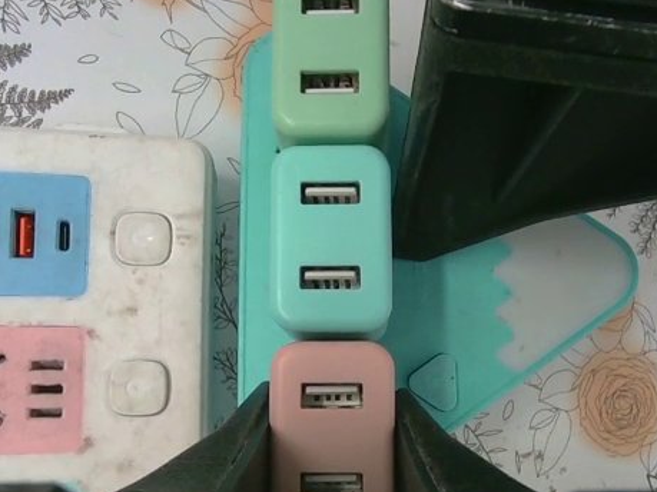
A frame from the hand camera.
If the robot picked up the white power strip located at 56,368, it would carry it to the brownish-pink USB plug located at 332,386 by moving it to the right in the frame.
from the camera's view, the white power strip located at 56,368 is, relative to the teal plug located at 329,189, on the left.
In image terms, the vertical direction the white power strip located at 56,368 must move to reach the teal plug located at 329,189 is up.
